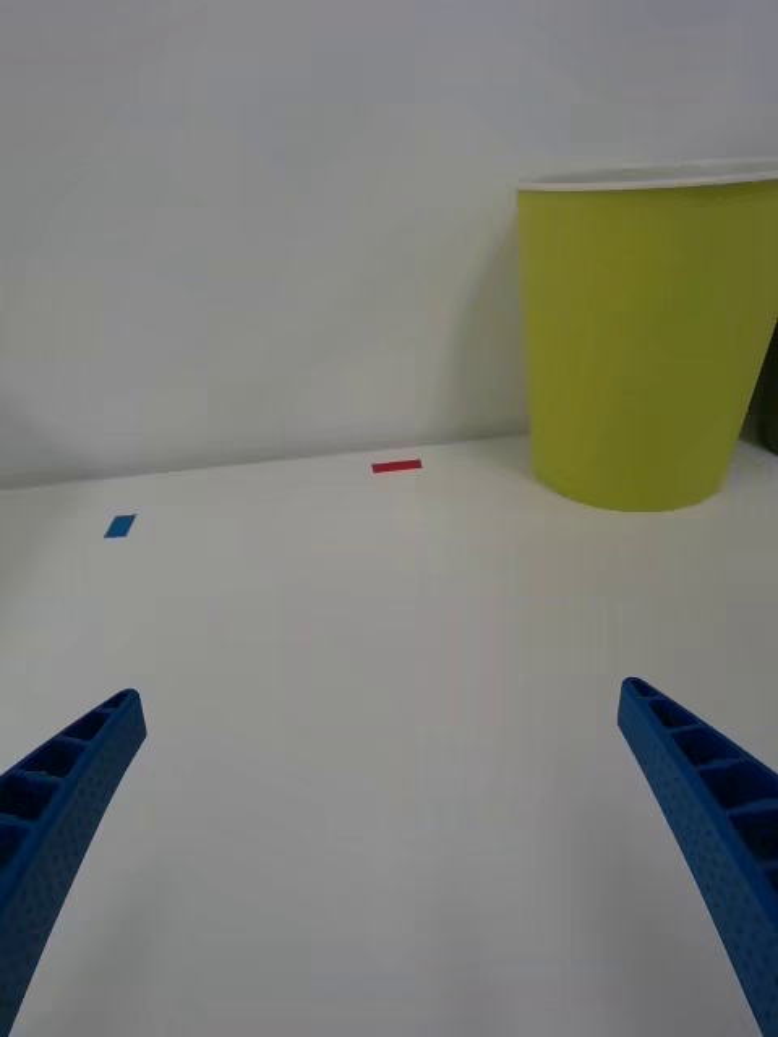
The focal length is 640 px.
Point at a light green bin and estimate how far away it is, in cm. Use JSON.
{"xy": [641, 341], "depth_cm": 41.9}
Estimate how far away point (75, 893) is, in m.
0.26
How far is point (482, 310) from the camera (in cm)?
57.4
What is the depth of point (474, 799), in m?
0.29
